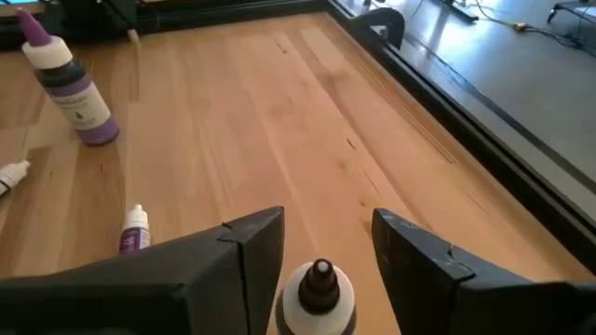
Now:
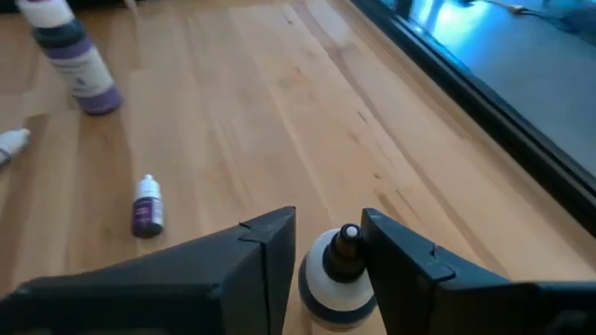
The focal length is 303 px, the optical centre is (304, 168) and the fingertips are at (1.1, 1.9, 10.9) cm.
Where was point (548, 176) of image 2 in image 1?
[533, 200]
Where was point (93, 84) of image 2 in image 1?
[90, 117]
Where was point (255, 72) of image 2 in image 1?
[248, 101]
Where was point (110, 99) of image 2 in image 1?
[107, 130]
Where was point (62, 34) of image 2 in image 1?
[62, 74]
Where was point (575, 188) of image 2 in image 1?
[560, 213]
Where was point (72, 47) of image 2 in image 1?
[71, 85]
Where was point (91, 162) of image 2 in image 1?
[86, 192]
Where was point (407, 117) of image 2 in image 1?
[395, 143]
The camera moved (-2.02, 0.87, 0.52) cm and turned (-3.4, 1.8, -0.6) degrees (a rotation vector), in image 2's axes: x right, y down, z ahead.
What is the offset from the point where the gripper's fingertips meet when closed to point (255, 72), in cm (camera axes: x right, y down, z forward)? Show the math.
Match in image 1: (248, 101)
Lens distortion: small
Without the rotation = (248, 101) rotated by (3.4, -1.8, 0.6) degrees = (238, 81)
Parallax in x = 238 − 255 = -17 px
Pixels from centre = 238 − 304 = -66 px
Depth = (focal length × move right − pixels from centre × move ahead) / parallax = (303 × (-2.02) − (-66) × 0.52) / (-17) = (-612.06 − (-34.32)) / (-17) = -577.74 / (-17) = 34.0 cm
Right of the camera = (x − centre x) × depth / focal length = (255 − 304) × 34.0 / 303 = -5.5 cm
Down from the camera = (y − centre y) × depth / focal length = (72 − 168) × 34.0 / 303 = -10.8 cm
From the fingertips = (right, down, depth) − fingertips = (-5.5, -10.8, 34.0) − (1.1, 1.9, 10.9) = (-6.6, -12.7, 23.1) cm
If I closed now, would that point be between the fingertips? no
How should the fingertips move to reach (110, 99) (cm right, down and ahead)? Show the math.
Match in image 1: (107, 130)
Lens distortion: small
Without the rotation = (107, 130) rotated by (3.4, -1.8, 0.6) degrees = (92, 108)
Parallax in x = 92 − 110 = -18 px
Pixels from centre = 92 − 304 = -212 px
Depth = (focal length × move right − pixels from centre × move ahead) / parallax = (303 × (-2.02) − (-212) × 0.52) / (-18) = (-612.06 − (-110.24)) / (-18) = -501.82 / (-18) = 27.9 cm
Right of the camera ≈ -18.1 cm
Down from the camera ≈ -6.4 cm
From the fingertips = (right, down, depth) − fingertips = (-18.1, -6.4, 27.9) − (1.1, 1.9, 10.9) = (-19.2, -8.3, 17.0) cm
If I closed now, would that point be between the fingertips? no
